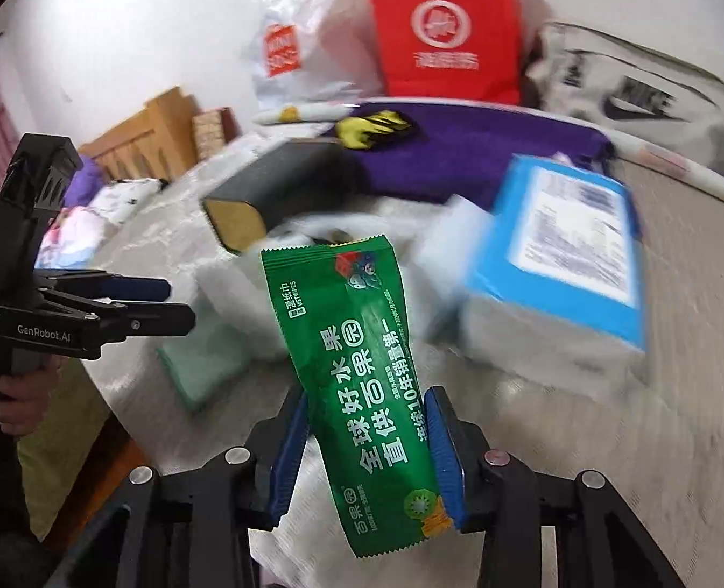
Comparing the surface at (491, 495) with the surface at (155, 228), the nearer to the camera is the surface at (491, 495).
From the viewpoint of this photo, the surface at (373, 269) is twelve centimetres away.
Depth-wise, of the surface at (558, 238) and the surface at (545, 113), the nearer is the surface at (558, 238).
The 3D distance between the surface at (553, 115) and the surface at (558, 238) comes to thirty-three centimetres.
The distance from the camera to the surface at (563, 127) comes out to thirty-three centimetres.
